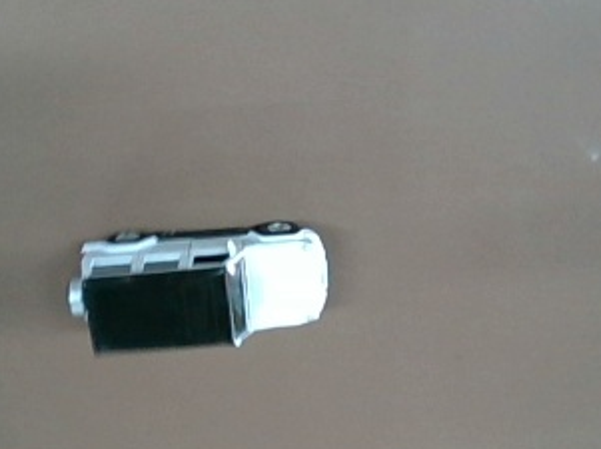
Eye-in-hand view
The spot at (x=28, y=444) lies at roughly 447mm from the camera.
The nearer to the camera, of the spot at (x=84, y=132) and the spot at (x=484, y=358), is the spot at (x=84, y=132).
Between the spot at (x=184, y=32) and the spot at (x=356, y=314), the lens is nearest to the spot at (x=184, y=32).
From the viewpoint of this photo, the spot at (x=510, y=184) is 418mm away.
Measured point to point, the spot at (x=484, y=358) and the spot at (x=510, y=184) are 104mm apart.
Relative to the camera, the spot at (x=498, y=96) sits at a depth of 402mm.
